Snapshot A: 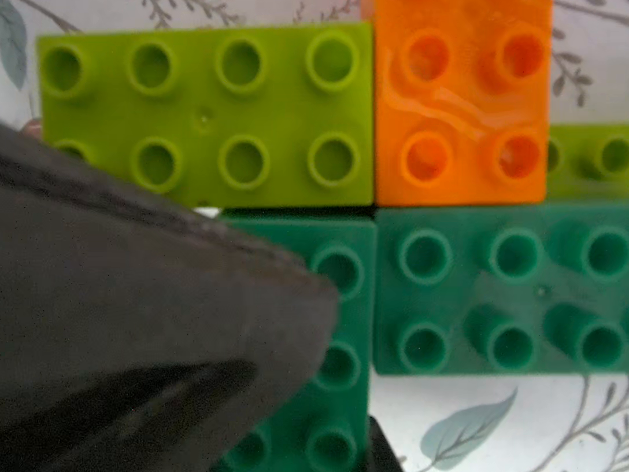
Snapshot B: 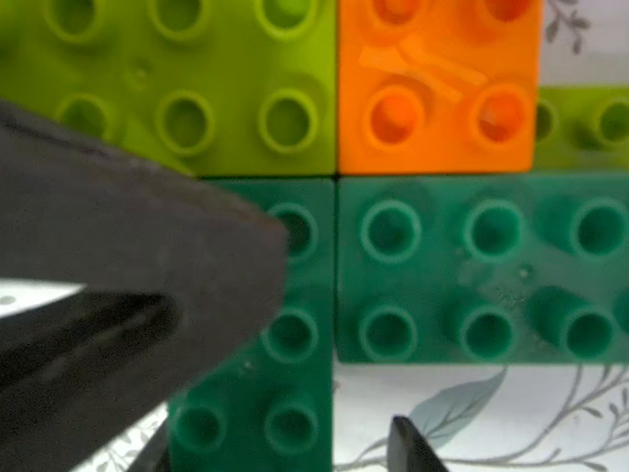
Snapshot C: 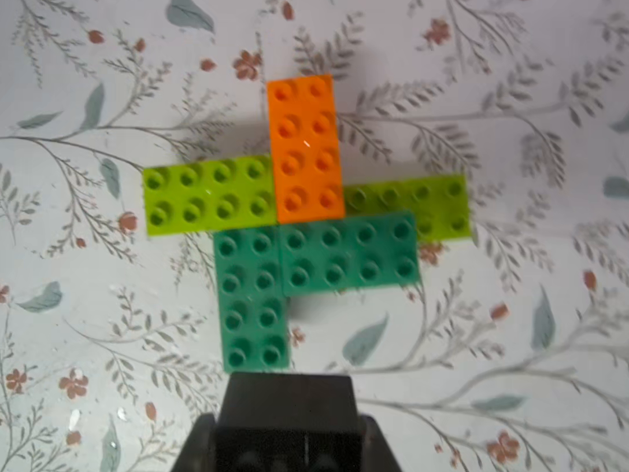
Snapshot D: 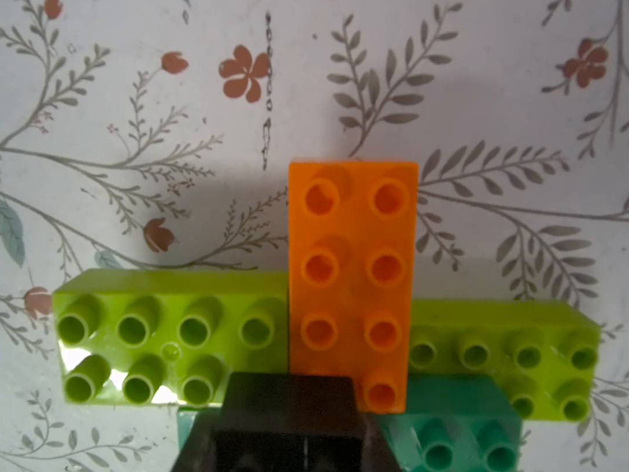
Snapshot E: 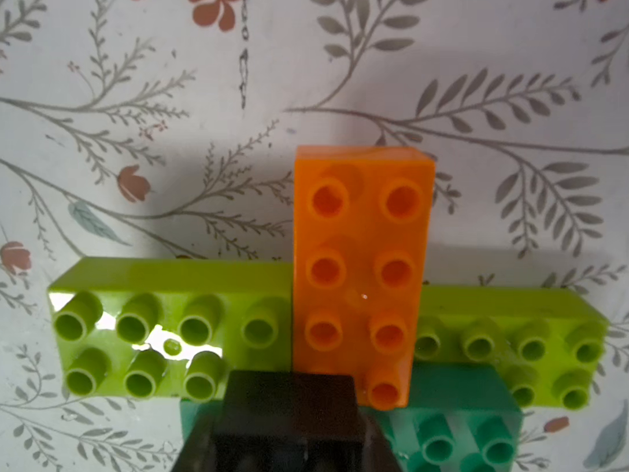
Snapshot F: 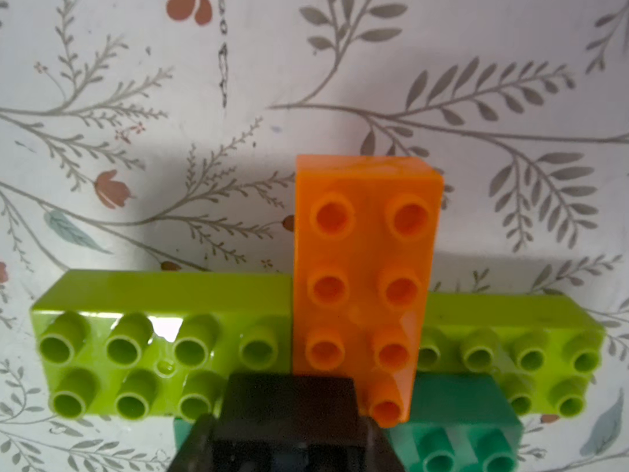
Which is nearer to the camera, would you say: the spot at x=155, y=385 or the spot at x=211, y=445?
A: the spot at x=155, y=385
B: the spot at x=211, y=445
B
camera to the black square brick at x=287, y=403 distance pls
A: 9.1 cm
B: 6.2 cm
A
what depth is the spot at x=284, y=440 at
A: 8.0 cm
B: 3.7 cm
A
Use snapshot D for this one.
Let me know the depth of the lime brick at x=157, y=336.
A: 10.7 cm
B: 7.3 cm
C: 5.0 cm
A
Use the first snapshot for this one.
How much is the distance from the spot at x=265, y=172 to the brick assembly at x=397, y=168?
2.6 cm
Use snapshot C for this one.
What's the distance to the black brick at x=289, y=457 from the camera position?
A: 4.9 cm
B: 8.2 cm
B
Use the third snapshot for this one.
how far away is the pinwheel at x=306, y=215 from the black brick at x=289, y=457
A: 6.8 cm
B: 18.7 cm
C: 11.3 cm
C
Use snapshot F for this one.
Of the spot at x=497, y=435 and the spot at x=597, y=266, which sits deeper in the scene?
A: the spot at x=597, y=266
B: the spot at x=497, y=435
A
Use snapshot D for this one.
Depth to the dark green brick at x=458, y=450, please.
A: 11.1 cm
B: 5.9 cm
A
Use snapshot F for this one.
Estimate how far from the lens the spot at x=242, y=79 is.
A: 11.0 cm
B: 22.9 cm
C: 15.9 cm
A
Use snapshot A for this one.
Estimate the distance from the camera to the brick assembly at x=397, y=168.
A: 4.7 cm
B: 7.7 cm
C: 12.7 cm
B
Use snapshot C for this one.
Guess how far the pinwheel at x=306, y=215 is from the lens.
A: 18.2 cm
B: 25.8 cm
A
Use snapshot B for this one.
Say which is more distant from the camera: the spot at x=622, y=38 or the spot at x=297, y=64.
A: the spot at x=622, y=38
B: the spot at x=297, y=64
A
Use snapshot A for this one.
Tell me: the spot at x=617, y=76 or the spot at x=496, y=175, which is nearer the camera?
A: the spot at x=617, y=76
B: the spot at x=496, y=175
B
